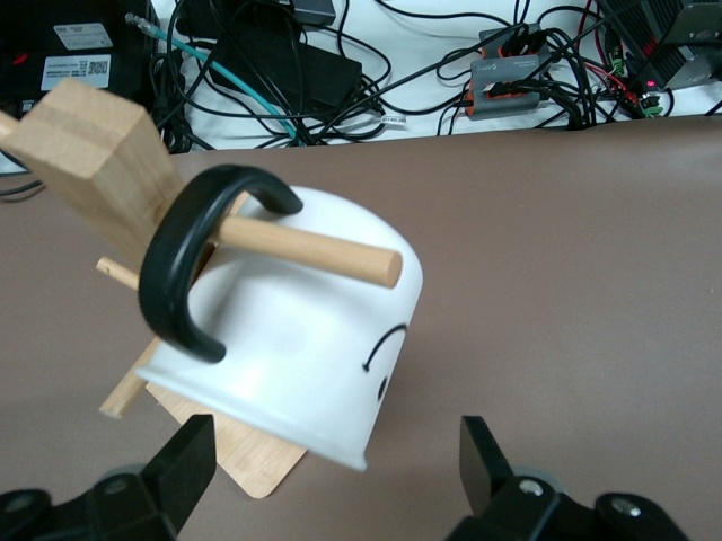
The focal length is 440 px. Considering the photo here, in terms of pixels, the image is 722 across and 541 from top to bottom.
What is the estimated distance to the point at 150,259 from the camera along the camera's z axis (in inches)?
4.44

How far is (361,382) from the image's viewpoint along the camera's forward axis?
152 mm

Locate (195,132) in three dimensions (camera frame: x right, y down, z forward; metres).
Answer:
(-0.208, -0.176, 0.537)

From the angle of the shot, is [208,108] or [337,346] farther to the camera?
[208,108]

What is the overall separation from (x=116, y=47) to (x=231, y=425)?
45.7 cm

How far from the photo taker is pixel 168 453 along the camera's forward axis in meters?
0.122

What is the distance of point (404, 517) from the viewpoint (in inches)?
15.09

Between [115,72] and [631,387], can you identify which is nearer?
[631,387]

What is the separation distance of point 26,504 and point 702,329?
58.4cm

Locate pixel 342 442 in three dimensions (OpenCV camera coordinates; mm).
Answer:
(-7, 55, 144)

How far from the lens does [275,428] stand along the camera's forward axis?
0.429ft

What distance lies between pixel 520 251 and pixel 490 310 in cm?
8.3

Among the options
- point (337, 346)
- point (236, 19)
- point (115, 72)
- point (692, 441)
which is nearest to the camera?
point (337, 346)

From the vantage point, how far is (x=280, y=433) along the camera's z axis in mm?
131

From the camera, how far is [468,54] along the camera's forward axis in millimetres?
622

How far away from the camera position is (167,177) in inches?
5.15

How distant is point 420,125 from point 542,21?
297 mm
